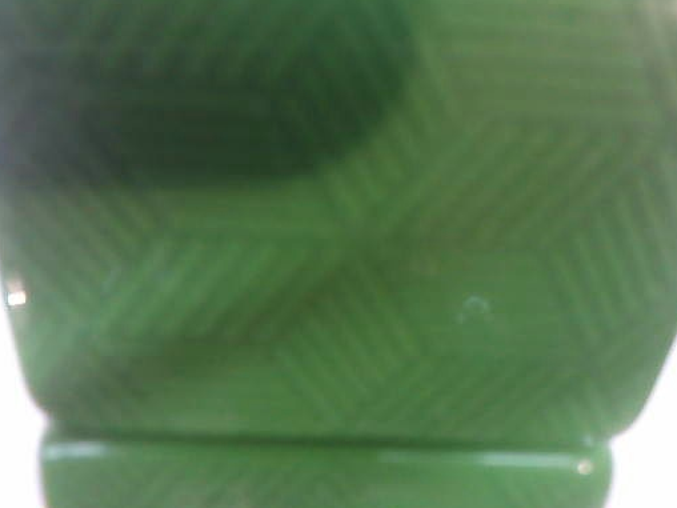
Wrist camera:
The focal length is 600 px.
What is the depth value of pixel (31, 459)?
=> 0.104 metres or so.
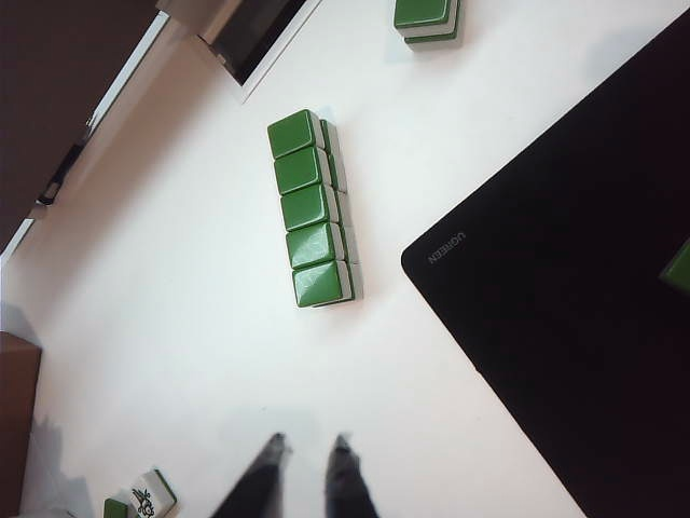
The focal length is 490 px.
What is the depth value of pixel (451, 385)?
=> 0.396 metres or so.
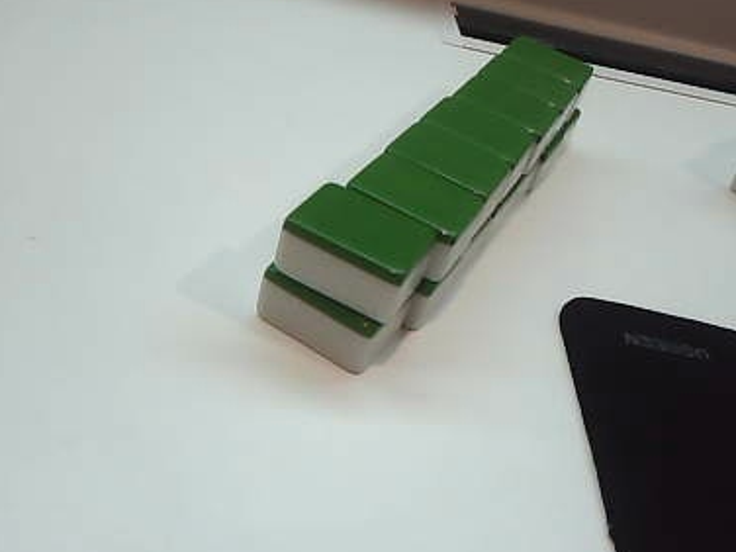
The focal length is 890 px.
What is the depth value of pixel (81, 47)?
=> 0.420 metres or so.
